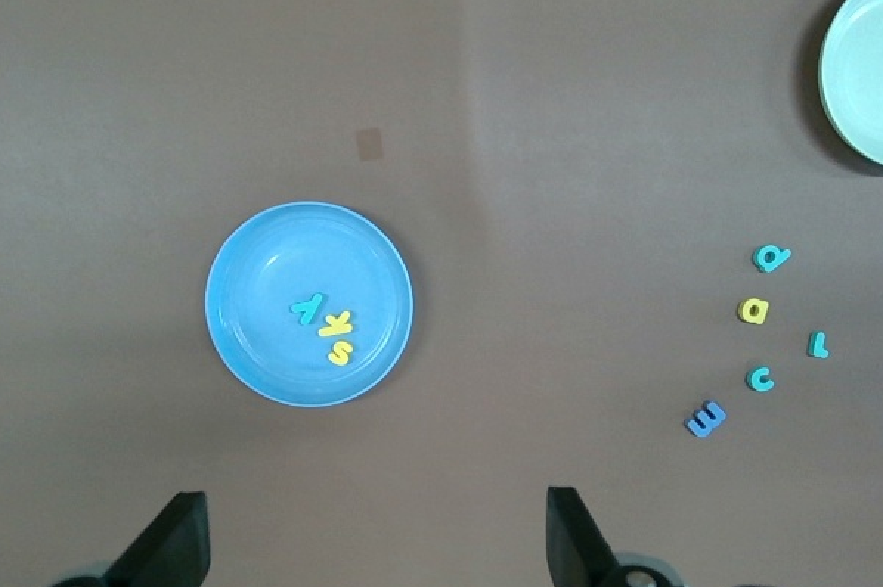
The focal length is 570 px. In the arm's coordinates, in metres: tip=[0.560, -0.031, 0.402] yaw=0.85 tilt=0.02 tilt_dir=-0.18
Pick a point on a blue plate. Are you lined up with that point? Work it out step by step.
Blue plate: at (304, 263)
Spot straight below the gripper: (402, 305)
Offset right in the picture ≈ -0.094 m
Offset up in the picture ≈ 0.043 m
Picture right, in the arm's axes = (cos(yaw), sin(yaw)) = (cos(0.85), sin(0.85)) = (0.660, 0.751)
Picture up, in the arm's axes = (-sin(yaw), cos(yaw)) = (-0.751, 0.660)
Move = offset right · picture right + offset up · picture up = -0.094 · (0.660, 0.751) + 0.043 · (-0.751, 0.660) = (-0.094, -0.042) m
New position = tip + move = (0.560, -0.031) + (-0.094, -0.042) = (0.466, -0.073) m
Distance to move = √((-0.094)² + (-0.042)²) = 0.103 m
Lined up (within 0.02 m)? 0.103 ≥ 0.02, so no
